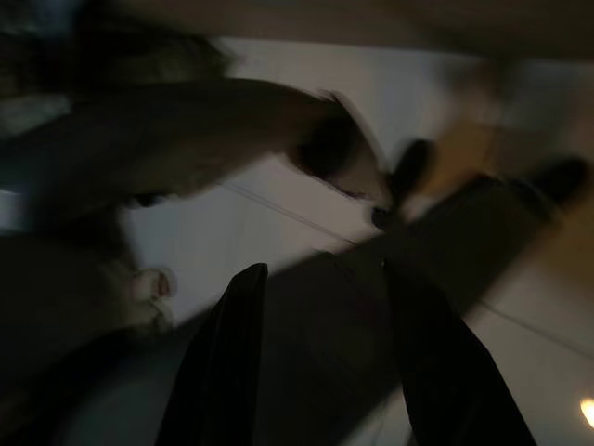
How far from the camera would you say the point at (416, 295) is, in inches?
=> 3.6 inches
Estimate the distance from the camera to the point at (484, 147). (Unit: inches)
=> 25.0 inches
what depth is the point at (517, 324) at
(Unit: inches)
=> 23.7 inches
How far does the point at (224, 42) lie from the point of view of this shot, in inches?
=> 33.0 inches
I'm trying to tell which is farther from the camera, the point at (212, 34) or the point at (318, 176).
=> the point at (212, 34)
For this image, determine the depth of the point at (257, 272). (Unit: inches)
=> 4.0 inches
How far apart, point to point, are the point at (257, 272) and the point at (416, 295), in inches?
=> 1.6 inches
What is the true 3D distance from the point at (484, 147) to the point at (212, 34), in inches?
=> 22.9 inches
